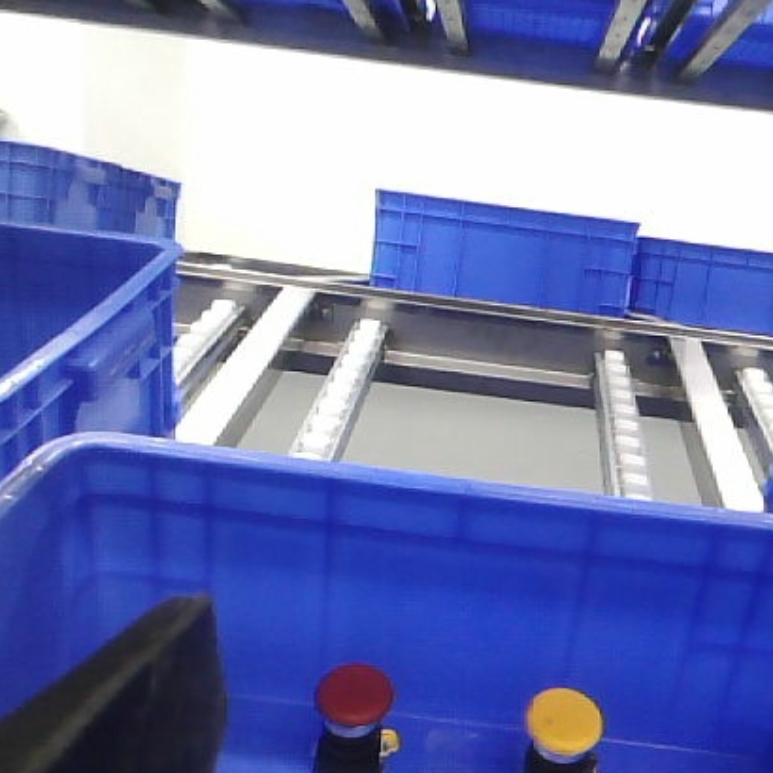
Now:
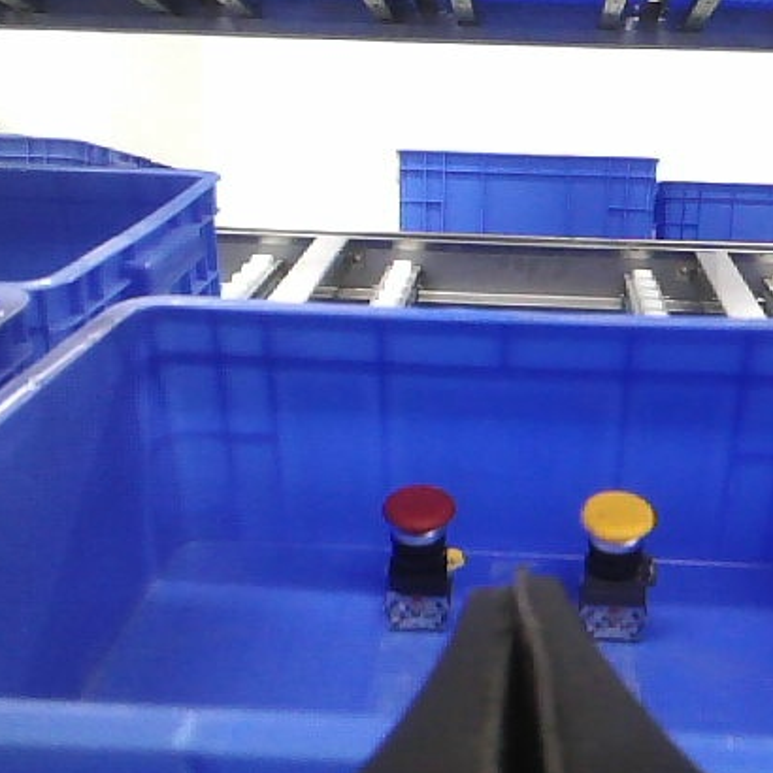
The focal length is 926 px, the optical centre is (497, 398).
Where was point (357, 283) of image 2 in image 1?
[322, 337]
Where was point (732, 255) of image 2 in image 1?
[705, 344]
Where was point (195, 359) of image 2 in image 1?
[128, 502]
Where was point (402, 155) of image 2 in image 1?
[381, 194]
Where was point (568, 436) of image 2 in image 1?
[521, 611]
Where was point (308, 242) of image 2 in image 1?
[274, 292]
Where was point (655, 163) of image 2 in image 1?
[636, 226]
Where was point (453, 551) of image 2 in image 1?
[388, 734]
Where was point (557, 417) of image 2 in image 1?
[510, 592]
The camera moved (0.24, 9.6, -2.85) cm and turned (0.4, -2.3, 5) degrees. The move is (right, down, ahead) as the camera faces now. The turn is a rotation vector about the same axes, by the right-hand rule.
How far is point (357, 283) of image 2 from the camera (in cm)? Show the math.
Match in image 1: (322, 337)
Lens distortion: small
With the camera's turn undone = (322, 337) rotated by (-0.4, 2.3, -5) degrees = (356, 358)
Parallax in y = 358 - 283 = 75 px
Pixels from centre = 358 - 398 = -40 px
Depth = (focal length * move down - pixels from centre * move ahead) / parallax = (926 * 9.6 - (-40) * (-2.85)) / 75 = (8889.6 - 114) / 75 = 8775.6 / 75 = 117.0 cm
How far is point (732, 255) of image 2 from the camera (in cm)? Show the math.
Match in image 1: (705, 344)
Lens distortion: small
With the camera's turn undone = (705, 344) rotated by (-0.4, 2.3, -5) degrees = (739, 330)
Parallax in y = 330 - 255 = 75 px
Pixels from centre = 330 - 398 = -68 px
Depth = (focal length * move down - pixels from centre * move ahead) / parallax = (926 * 9.6 - (-68) * (-2.85)) / 75 = (8889.6 - 193.8) / 75 = 8695.8 / 75 = 115.9 cm
